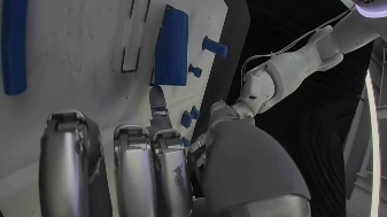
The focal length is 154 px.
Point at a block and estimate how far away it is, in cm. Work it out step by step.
Position in the image: (170, 45)
Edges: (157, 44), (188, 47)
Span in the image = sqrt((188 - 157)^2 + (47 - 44)^2) = 31 px
Real span ≈ 3.0 cm
Distance = focal length * real span / span in the image = 154 * 3.0 / 31 = 14.9 cm
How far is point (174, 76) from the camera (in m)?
0.143
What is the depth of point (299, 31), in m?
1.078
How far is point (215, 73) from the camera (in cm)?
41.5
